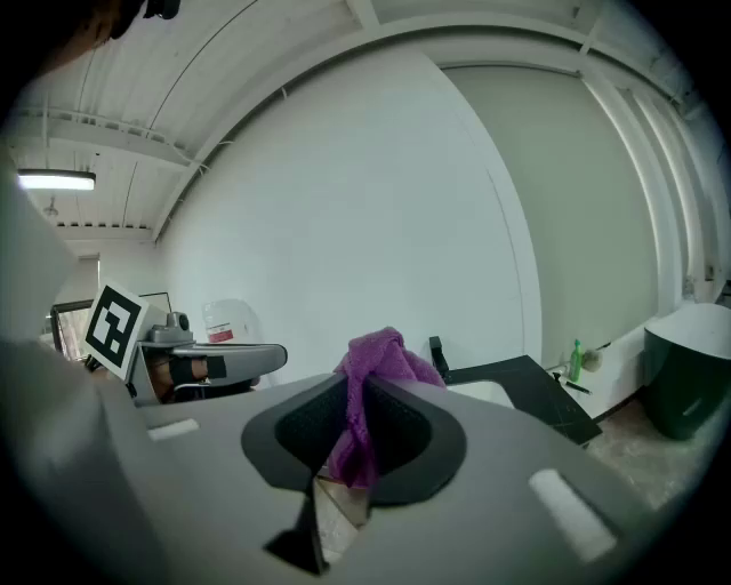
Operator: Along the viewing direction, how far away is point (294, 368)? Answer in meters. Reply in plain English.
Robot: Along the camera's viewing axis, point (294, 368) is 0.960 m out.
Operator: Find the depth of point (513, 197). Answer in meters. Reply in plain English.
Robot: From where the picture was taken, point (513, 197) is about 0.538 m away.
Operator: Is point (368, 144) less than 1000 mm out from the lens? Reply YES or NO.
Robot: YES
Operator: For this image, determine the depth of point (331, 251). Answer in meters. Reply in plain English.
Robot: The z-distance from the camera to point (331, 251) is 0.807 m.
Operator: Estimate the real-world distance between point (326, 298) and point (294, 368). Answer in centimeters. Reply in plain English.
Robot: The segment joining point (326, 298) and point (294, 368) has a length of 51.3 cm.
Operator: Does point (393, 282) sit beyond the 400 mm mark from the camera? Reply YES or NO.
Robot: YES
